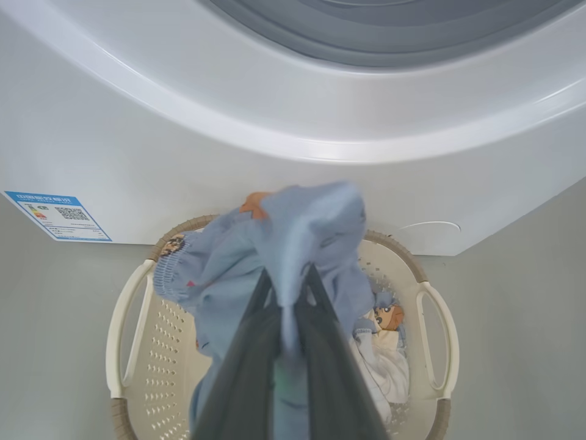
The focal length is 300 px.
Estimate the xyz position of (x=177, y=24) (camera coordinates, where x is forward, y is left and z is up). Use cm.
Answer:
(17.0, 6.6, 11.2)

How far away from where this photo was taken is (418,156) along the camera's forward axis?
266mm

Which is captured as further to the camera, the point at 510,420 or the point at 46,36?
the point at 510,420

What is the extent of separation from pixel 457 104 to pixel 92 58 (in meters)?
0.254

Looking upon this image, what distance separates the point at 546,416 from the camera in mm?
416

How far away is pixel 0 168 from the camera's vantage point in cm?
24.9

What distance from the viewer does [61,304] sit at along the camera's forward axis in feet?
1.194

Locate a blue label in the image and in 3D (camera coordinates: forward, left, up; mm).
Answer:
(56, 216), at (321, 251, 4)

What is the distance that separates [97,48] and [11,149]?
126 mm

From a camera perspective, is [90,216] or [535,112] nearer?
[535,112]

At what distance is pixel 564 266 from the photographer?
556 millimetres

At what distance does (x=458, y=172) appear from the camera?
0.939 feet

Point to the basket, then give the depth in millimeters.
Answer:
[121, 330], 239 millimeters

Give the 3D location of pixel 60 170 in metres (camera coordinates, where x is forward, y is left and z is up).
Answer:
(0.254, 0.197, 0.042)

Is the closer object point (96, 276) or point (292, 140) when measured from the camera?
point (292, 140)

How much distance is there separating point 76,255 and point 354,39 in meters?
0.411

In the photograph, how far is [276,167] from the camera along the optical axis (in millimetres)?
264

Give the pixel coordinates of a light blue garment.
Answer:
(298, 232)

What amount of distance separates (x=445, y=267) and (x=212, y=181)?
16.18 inches

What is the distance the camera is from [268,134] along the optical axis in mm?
245
